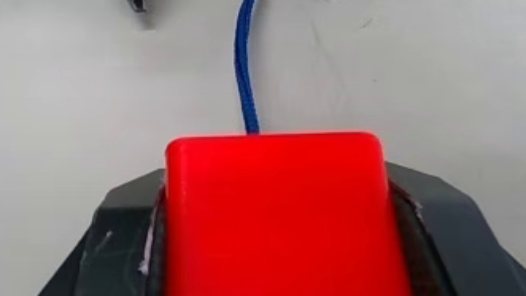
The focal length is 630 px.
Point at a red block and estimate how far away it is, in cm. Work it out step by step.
Position in the image: (286, 282)
Opposite edges: (165, 279), (405, 272)
Size in pixels = √((405 − 165)² + (279 − 272)²) = 240 px
Physical size ≈ 2.8 cm
Distance = focal length × physical size ÷ size in pixels = 630 × 2.8 ÷ 240 = 7.3 cm
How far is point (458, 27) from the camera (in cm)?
12.7
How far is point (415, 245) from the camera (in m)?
0.072
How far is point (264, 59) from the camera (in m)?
0.122
